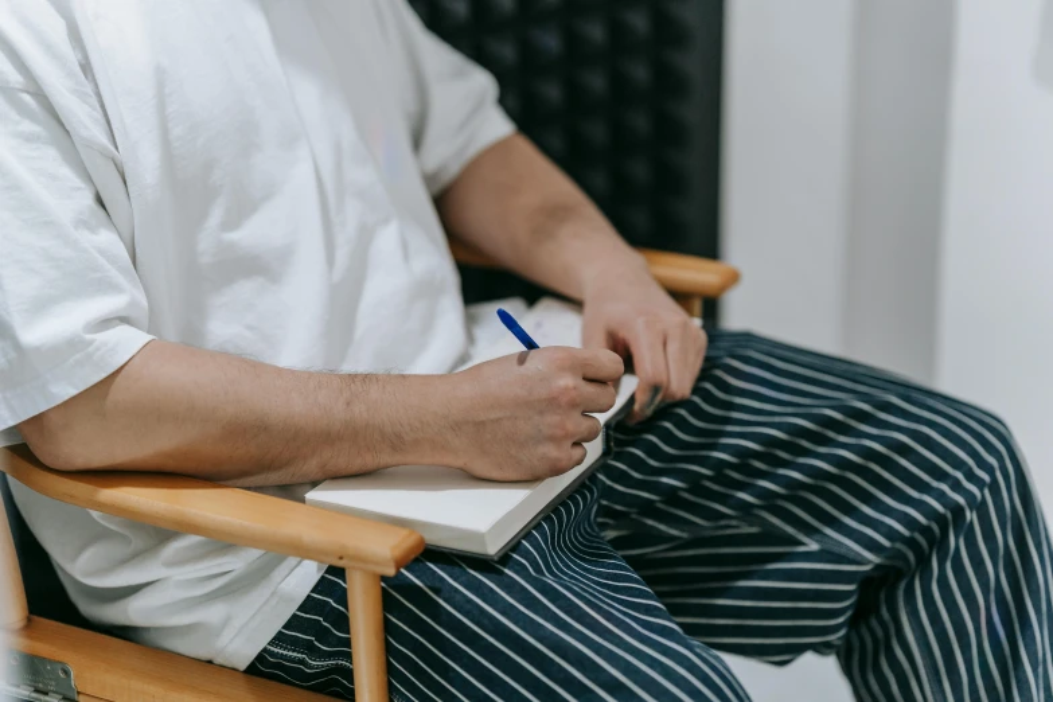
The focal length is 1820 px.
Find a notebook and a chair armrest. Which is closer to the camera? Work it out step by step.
Notebook: pixel (463, 494), depth ≈ 123.1 cm
Chair armrest: pixel (659, 266), depth ≈ 156.4 cm
Depths: 123.1 < 156.4
Answer: notebook
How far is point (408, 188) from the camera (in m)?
1.503
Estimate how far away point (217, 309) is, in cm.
131.8
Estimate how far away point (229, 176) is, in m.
1.318
